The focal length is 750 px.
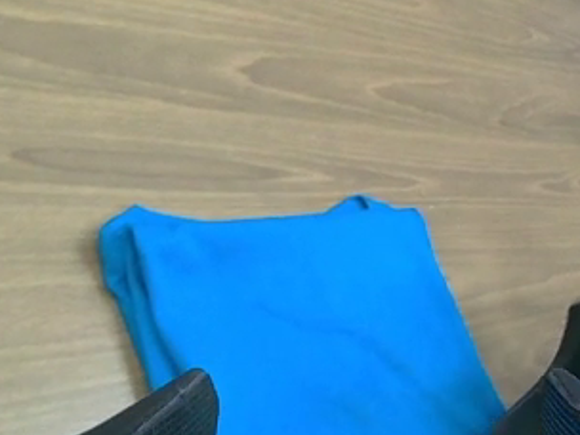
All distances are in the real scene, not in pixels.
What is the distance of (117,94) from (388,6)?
0.26 meters

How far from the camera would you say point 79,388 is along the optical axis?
34.0cm

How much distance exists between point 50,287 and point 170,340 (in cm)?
5.8

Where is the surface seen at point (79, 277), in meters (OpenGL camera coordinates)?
(-0.097, -0.029, -0.365)

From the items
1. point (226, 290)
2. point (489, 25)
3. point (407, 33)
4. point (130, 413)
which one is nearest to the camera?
point (130, 413)

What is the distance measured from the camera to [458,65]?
615 millimetres

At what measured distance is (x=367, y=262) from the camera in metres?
0.45

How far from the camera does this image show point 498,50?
0.66 metres

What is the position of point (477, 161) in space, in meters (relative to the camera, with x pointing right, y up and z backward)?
(0.146, 0.044, -0.573)

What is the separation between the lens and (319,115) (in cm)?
50.1

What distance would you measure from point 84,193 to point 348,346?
157 millimetres

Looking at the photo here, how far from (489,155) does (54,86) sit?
0.33m

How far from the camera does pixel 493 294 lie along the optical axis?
514 mm

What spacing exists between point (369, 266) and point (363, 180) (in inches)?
2.83

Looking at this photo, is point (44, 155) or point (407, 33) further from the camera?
point (407, 33)

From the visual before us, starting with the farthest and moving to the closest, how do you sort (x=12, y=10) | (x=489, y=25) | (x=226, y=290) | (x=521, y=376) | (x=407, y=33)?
(x=489, y=25) → (x=407, y=33) → (x=521, y=376) → (x=12, y=10) → (x=226, y=290)

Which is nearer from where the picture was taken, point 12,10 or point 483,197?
point 12,10

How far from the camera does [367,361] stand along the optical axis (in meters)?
0.41

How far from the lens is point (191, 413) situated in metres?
0.14

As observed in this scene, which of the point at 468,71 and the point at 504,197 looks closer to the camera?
the point at 504,197

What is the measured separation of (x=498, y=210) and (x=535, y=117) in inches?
5.30

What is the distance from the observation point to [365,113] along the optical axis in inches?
20.65

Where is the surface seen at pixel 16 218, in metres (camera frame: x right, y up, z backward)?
(-0.123, -0.002, -0.363)
